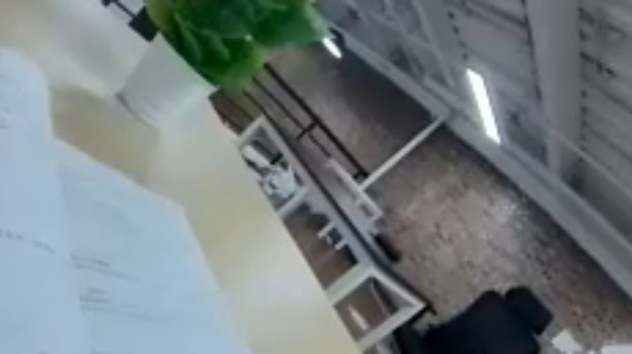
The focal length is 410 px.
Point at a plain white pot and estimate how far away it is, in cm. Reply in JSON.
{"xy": [166, 86], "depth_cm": 48.8}
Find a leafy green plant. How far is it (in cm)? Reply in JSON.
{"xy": [245, 4], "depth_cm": 44.0}
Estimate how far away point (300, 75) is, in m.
4.655
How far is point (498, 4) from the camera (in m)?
3.112
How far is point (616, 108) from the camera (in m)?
2.755
